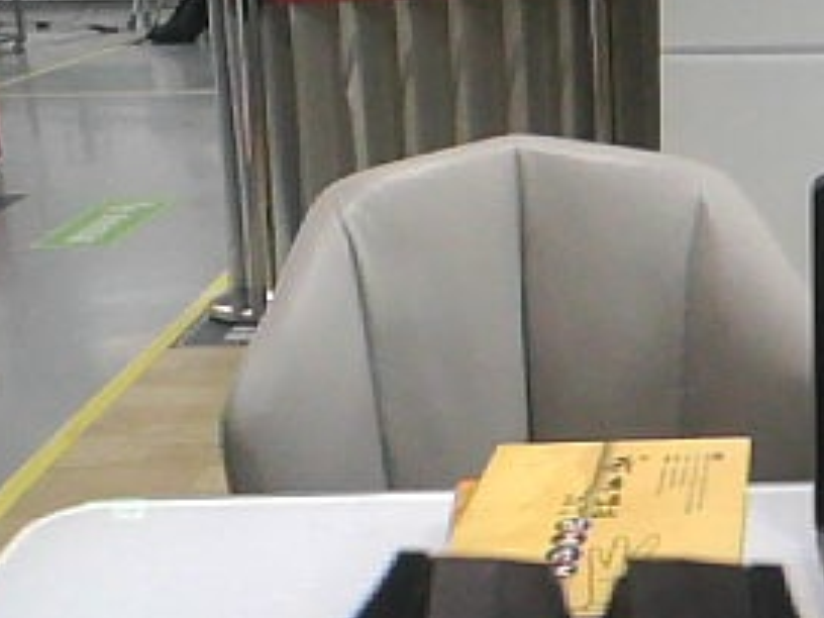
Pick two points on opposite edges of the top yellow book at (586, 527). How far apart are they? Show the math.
True size ≈ 14.7 cm
Opposite edges: (452, 532), (742, 522)
Size in the image = √((742 − 452)² + (532 − 522)²) = 290 px
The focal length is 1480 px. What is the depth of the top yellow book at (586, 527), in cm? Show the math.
Distance from the camera = focal length × true size ÷ size in the image = 1480 × 14.7 ÷ 290 = 75.0 cm
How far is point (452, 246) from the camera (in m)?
1.21
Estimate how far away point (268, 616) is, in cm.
80.2
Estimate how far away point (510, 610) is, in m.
0.11
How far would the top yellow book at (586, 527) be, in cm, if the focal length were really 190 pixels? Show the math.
Distance from the camera = focal length × true size ÷ size in the image = 190 × 14.7 ÷ 290 = 9.6 cm
